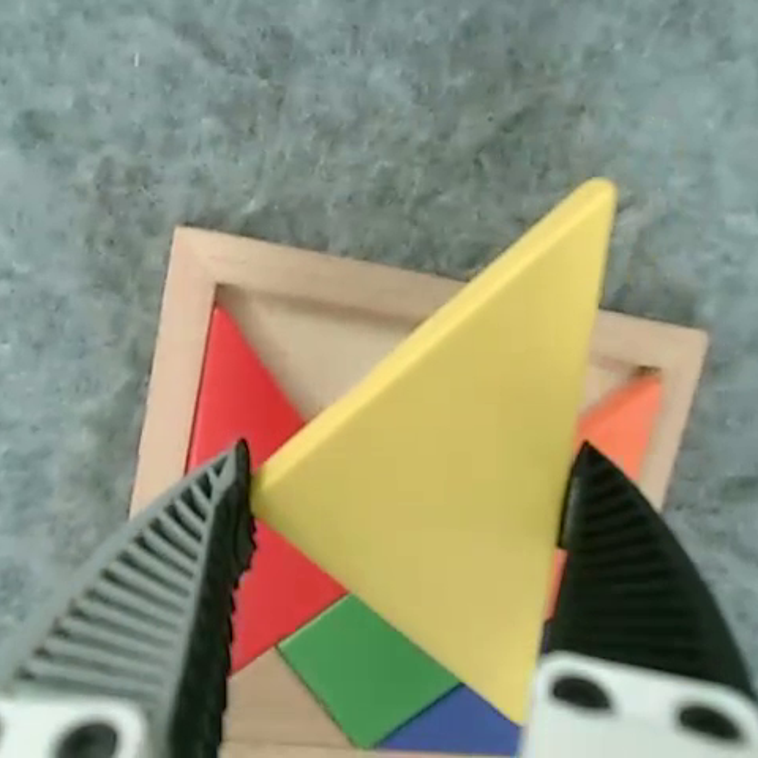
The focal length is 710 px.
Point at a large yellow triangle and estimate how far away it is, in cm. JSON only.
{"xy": [417, 490], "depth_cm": 10.8}
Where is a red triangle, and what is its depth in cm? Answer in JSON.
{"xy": [285, 591], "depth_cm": 15.8}
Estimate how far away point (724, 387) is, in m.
0.177
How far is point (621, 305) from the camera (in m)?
0.168
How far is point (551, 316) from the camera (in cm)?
9.5
